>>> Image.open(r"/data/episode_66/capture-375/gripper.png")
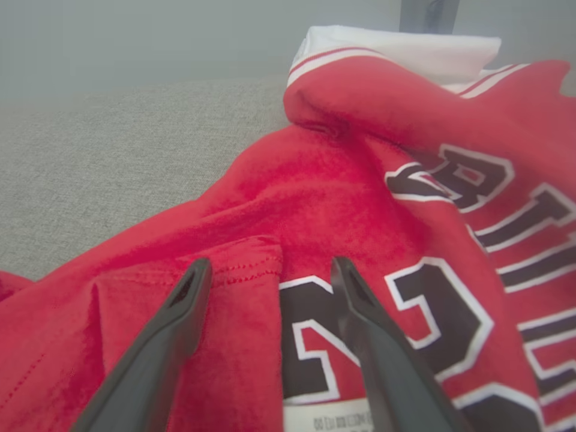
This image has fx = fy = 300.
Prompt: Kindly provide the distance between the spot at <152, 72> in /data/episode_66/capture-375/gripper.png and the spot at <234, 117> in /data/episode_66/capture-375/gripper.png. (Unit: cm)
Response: 44.8 centimetres

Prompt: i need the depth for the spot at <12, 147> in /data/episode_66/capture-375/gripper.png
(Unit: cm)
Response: 24.4 centimetres

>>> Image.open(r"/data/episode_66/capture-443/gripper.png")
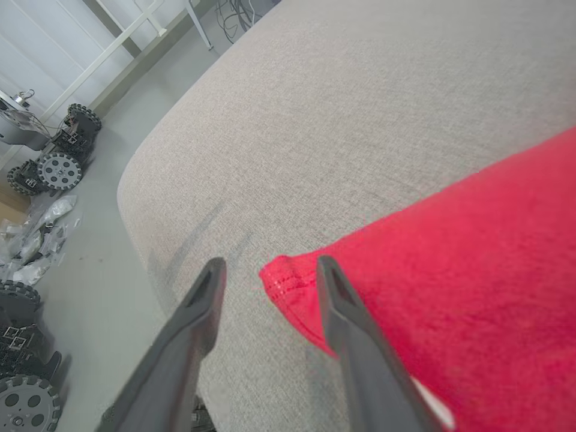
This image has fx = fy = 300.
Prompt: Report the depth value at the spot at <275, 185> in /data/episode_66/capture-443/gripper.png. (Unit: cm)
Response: 21.1 centimetres

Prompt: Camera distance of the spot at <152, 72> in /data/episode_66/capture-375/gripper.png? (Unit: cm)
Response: 55.7 centimetres

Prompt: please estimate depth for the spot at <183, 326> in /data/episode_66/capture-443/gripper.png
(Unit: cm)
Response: 7.7 centimetres

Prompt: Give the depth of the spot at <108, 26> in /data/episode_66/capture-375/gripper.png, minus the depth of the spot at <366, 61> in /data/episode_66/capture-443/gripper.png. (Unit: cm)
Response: 23.9 centimetres

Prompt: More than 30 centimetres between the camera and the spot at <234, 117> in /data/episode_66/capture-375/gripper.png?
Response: Nope

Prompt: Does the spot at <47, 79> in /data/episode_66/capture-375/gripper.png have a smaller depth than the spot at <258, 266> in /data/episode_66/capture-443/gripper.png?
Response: Nope

